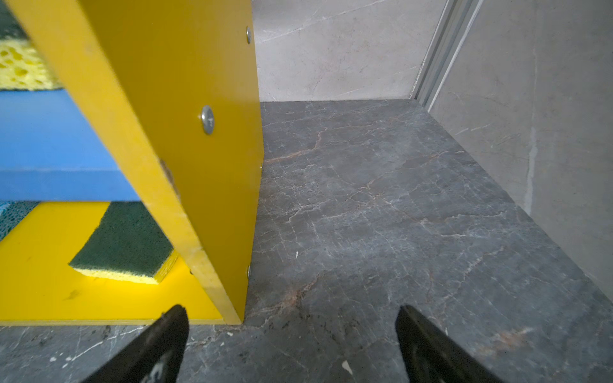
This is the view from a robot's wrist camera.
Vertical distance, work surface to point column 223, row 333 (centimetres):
0.0
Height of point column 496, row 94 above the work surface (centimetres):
5.1
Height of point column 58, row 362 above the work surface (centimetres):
0.0
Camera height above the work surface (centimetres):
18.5
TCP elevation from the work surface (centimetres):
8.2
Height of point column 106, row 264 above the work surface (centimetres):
3.4
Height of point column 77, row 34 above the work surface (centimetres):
17.5
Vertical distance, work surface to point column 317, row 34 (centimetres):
9.3
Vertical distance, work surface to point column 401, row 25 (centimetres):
10.6
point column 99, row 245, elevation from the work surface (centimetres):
3.4
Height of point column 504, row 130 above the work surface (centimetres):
2.0
